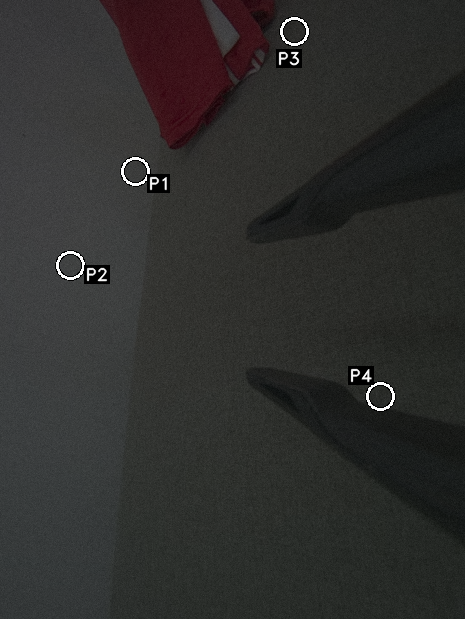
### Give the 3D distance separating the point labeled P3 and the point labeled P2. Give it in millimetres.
About 456 mm

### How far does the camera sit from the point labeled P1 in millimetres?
About 704 mm

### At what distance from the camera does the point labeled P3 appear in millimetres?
About 282 mm

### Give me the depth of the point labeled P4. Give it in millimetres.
About 138 mm

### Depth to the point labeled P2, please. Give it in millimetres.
About 532 mm

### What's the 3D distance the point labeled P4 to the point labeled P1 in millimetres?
About 722 mm

